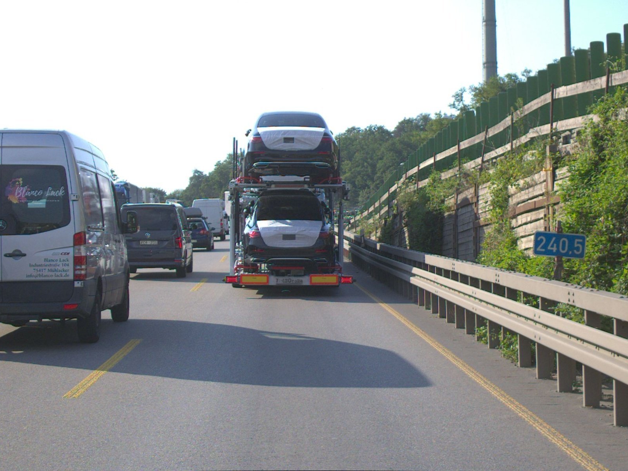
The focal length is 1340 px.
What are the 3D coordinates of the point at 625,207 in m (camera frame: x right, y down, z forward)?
(3.34, -0.30, 14.42)

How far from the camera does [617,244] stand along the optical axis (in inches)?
562

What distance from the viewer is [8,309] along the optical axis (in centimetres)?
1501

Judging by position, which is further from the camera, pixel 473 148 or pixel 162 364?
pixel 473 148

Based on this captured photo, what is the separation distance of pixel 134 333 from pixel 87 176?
316cm

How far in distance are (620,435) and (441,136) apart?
24222 mm

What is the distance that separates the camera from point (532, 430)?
9840 millimetres

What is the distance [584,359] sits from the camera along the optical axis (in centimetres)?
1095

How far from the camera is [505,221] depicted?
2253cm

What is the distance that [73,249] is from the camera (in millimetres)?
15092

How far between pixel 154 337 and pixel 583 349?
25.7 feet

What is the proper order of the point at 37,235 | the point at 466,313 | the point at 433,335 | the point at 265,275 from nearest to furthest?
the point at 37,235
the point at 433,335
the point at 466,313
the point at 265,275

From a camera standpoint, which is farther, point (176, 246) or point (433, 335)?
point (176, 246)

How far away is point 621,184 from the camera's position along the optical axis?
15075 mm

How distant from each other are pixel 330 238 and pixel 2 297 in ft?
38.8

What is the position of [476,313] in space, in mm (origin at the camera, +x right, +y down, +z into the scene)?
(2226, 1059, 18425)

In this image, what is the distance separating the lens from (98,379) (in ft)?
42.1

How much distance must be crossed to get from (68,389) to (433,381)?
341cm

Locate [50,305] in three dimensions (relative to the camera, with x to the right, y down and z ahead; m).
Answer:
(-2.95, 0.78, 15.06)

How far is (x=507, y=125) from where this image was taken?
2638 cm

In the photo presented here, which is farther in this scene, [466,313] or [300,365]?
[466,313]

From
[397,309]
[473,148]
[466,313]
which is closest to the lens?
[466,313]

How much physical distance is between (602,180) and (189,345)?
5301 mm
